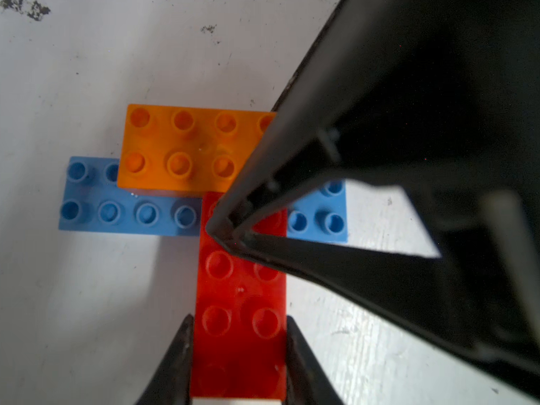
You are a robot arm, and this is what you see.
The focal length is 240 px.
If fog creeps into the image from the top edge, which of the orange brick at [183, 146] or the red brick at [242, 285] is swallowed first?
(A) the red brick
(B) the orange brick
B
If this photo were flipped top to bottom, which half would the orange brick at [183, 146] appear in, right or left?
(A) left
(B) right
A
